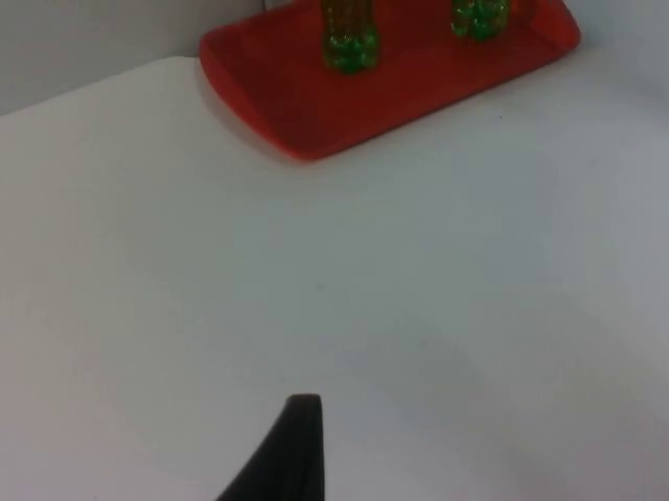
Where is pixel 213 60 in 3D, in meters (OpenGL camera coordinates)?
(-0.131, 0.213, -0.678)

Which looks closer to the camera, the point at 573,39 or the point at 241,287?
the point at 241,287

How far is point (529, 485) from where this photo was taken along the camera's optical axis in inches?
15.70

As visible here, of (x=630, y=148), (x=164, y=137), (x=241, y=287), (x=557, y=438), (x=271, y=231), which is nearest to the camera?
(x=557, y=438)

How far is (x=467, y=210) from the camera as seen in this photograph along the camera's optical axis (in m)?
0.56

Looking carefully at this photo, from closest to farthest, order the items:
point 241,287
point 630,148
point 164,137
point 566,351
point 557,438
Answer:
point 557,438 < point 566,351 < point 241,287 < point 630,148 < point 164,137

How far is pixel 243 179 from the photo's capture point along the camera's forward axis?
0.60 meters

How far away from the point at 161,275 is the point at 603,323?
346 mm

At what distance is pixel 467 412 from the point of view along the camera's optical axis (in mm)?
433

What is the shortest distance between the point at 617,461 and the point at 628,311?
0.12 m

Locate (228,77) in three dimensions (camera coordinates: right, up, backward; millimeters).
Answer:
(-112, 188, -655)

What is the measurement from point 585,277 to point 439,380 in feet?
0.49

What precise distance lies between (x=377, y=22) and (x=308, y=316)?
0.42 m

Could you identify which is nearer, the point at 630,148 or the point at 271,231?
the point at 271,231

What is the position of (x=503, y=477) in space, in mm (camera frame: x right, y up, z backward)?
(103, -135, -403)

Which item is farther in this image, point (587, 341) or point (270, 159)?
point (270, 159)

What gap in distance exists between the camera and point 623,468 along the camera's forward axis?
0.40m

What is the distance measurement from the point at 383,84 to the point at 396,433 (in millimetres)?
389

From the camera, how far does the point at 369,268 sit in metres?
0.52

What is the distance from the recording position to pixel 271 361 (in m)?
0.47

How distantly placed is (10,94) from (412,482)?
564 millimetres

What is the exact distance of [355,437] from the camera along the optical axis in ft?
1.40

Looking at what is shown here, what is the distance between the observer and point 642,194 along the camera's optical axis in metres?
0.55
